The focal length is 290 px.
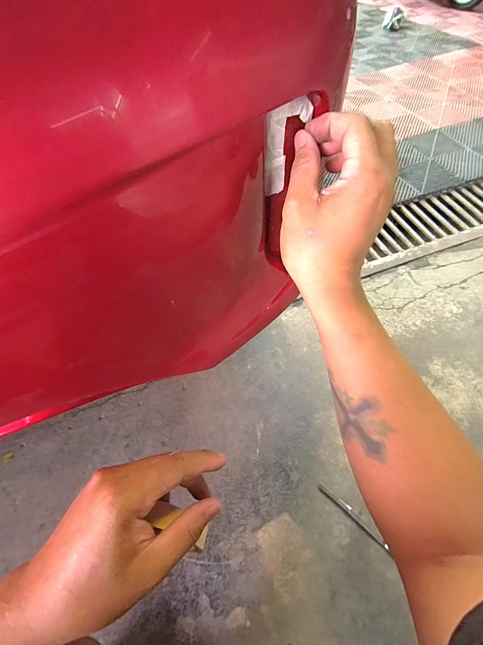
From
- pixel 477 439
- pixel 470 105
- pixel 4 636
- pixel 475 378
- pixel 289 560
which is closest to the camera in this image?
pixel 4 636

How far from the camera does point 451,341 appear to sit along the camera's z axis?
0.785 metres

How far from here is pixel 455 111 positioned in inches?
60.76

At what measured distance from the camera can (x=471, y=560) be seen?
0.194 m

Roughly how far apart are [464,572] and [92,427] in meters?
0.776

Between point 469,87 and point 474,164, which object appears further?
point 469,87

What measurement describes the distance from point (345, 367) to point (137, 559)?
20.6 cm

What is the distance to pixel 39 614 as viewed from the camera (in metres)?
0.181

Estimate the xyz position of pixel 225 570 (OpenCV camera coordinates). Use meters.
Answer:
(-0.031, 0.481, 0.562)

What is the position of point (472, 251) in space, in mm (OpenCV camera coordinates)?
(810, -250, 1013)

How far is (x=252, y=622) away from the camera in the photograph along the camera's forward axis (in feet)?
1.709

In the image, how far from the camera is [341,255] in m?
0.219

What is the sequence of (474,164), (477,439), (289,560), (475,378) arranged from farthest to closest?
1. (474,164)
2. (475,378)
3. (477,439)
4. (289,560)

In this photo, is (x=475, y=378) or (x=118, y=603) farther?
(x=475, y=378)

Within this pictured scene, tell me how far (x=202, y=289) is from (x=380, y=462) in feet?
0.823

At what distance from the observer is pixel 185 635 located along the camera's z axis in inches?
20.34

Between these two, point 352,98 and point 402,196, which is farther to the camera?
point 352,98

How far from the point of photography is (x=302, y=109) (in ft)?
0.742

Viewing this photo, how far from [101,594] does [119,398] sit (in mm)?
649

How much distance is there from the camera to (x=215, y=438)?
690mm

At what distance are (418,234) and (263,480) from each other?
1.020m

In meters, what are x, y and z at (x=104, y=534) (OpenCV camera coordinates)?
(-0.089, 0.137, 0.188)

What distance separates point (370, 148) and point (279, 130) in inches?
3.01
